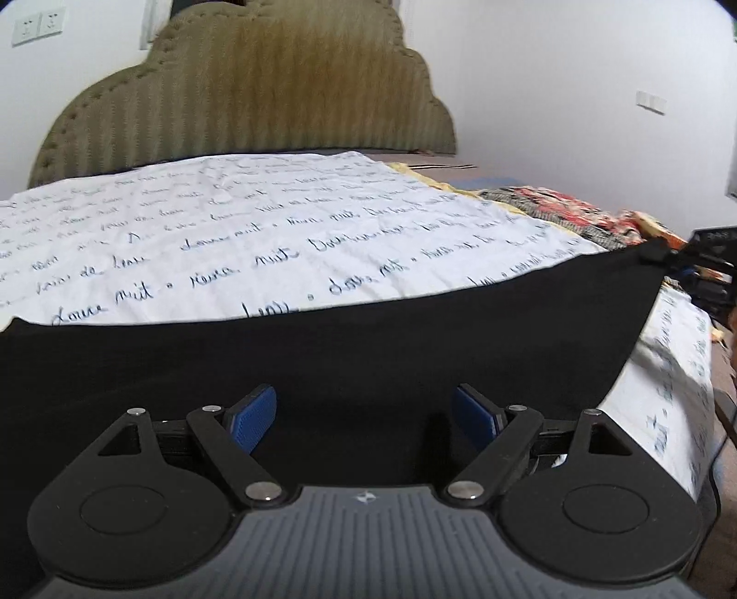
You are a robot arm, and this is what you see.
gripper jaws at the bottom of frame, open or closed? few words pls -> open, jaws apart
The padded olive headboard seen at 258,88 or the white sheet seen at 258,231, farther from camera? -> The padded olive headboard is further.
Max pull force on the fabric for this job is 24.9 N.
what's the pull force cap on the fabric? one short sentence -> The pull force on the fabric is capped at 24.9 N.
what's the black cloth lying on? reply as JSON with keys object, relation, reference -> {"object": "black cloth", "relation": "on", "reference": "bed with white printed sheet"}
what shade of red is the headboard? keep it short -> not red, it's olive/khaki
